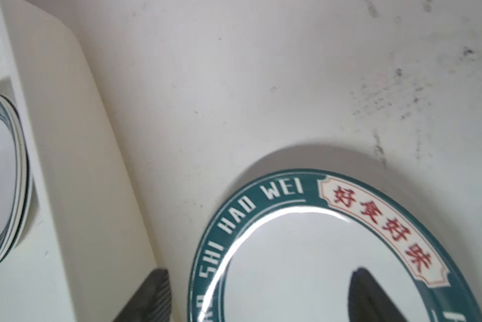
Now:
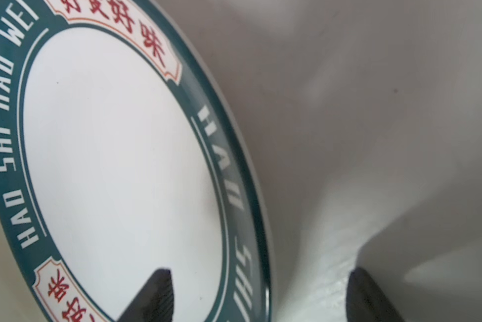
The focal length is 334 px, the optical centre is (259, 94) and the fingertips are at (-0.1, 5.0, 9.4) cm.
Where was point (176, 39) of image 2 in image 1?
[454, 269]
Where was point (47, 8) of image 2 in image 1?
[316, 192]
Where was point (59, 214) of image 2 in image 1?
out of view
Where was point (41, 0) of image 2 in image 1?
[316, 187]
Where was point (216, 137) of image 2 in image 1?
out of view
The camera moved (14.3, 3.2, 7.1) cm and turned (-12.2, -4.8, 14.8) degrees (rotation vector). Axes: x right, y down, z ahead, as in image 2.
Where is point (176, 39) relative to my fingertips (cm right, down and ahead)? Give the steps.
Same point in image 1: (454, 269)
Lens distortion: small
Without the rotation = (454, 269) rotated by (12.2, 4.8, -14.8) degrees = (508, 138)
Parallax in x = 508 − 176 = 332 px
Pixels from centre = 508 − 259 = 249 px
Depth = (focal length × move right − pixels from centre × move ahead) / parallax = (334 × 14.3 − 249 × 7.1) / 332 = (4776.2 − 1767.9) / 332 = 3008.3 / 332 = 9.1 cm
Right of the camera = (x − centre x) × depth / focal length = (176 − 259) × 9.1 / 334 = -2.3 cm
Down from the camera = (y − centre y) × depth / focal length = (39 − 94) × 9.1 / 334 = -1.5 cm
From the fingertips = (right, down, depth) − fingertips = (-2.3, -1.5, 9.1) − (-0.1, 5.0, 9.4) = (-2.2, -6.5, -0.3) cm
Between the fingers? no
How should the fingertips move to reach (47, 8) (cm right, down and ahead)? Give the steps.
Same point in image 1: (316, 192)
Lens distortion: small
Without the rotation = (316, 192) rotated by (12.2, 4.8, -14.8) degrees = (357, 99)
Parallax in x = 357 − 47 = 310 px
Pixels from centre = 357 − 259 = 98 px
Depth = (focal length × move right − pixels from centre × move ahead) / parallax = (334 × 14.3 − 98 × 7.1) / 310 = (4776.2 − 695.8) / 310 = 4080.4 / 310 = 13.2 cm
Right of the camera ≈ -8.4 cm
Down from the camera ≈ -3.2 cm
From the fingertips = (right, down, depth) − fingertips = (-8.4, -3.2, 13.2) − (-0.1, 5.0, 9.4) = (-8.3, -8.2, 3.8) cm
Between the fingers? no
